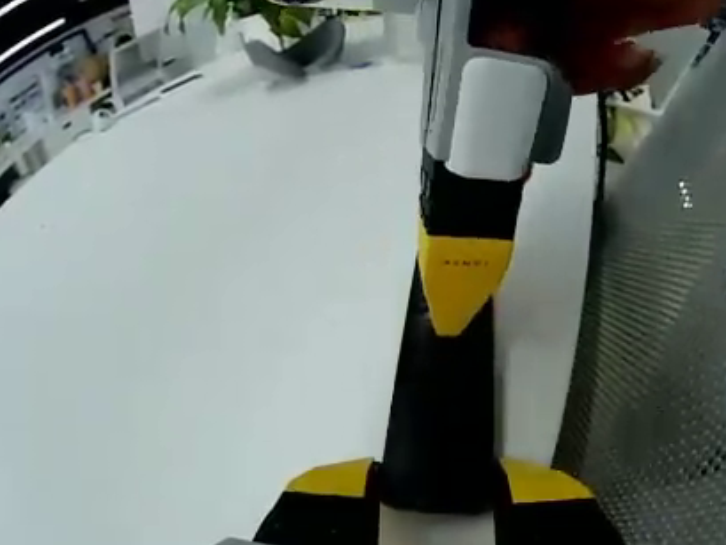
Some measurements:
> Camera distance of point column 189, row 364? No need to be exact. Use a full sentence.
In this image, the depth of point column 189, row 364 is roughly 177 mm.
> What's the camera depth reading for the worktop at column 174, row 350? No need to be exact. Use a full sentence.
The worktop at column 174, row 350 appears at a camera distance of 186 mm.
> How far away does the long black remote control at column 441, row 412 sit from the point where this was shot? No need to be exact. Use a full sentence.
From where the picture was taken, the long black remote control at column 441, row 412 is about 113 mm away.
> In this picture, how far from the camera is point column 505, row 313? No need to be exact. Use a full sentence.
Measured from the camera, point column 505, row 313 is 167 mm away.
> Estimate how far from the lens point column 725, row 144 is. No need to be exact. Use a full sentence.
The range from the camera to point column 725, row 144 is 103 mm.
> What's the 3D distance the long black remote control at column 441, row 412 to point column 725, row 144? No need to be exact. Use a full sentence.
The actual distance between the long black remote control at column 441, row 412 and point column 725, row 144 is close to 173 mm.
> For this photo, is point column 647, row 276 or point column 315, row 114 closer to the camera? Use a full sentence.
Depth-wise, of point column 647, row 276 and point column 315, row 114, the nearer is point column 647, row 276.
> Measure how far point column 655, row 215 and the worktop at column 174, row 350 are from each other. No need to be exact. Use a full sentence.
The distance separating point column 655, row 215 and the worktop at column 174, row 350 is roughly 267 mm.
